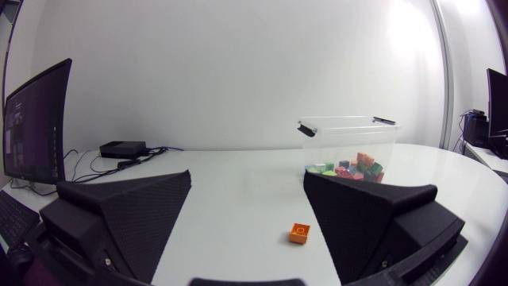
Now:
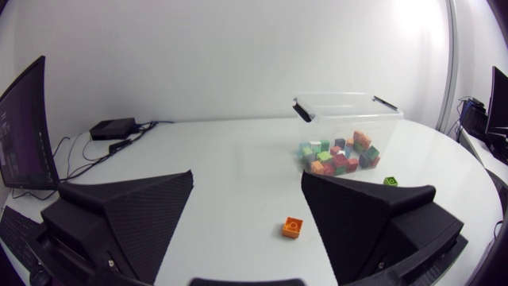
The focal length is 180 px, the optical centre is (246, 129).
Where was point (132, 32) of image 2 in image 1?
[151, 60]
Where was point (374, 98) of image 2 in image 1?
[374, 118]
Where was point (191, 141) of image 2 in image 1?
[200, 164]
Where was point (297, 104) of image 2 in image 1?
[301, 125]
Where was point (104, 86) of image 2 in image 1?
[119, 108]
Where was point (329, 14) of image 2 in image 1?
[329, 48]
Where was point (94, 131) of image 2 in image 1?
[103, 148]
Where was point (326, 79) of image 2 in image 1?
[329, 110]
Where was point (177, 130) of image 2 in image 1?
[186, 156]
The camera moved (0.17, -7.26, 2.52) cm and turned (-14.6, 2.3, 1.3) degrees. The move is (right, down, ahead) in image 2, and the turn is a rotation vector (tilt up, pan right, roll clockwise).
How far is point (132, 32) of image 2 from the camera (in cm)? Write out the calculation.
Same point in image 1: (151, 60)
Lens distortion: too large to triangulate
Depth by eye ≈ 59.9 cm
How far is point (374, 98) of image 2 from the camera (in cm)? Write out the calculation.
Same point in image 1: (374, 118)
Lens distortion: too large to triangulate
Depth by eye ≈ 45.3 cm
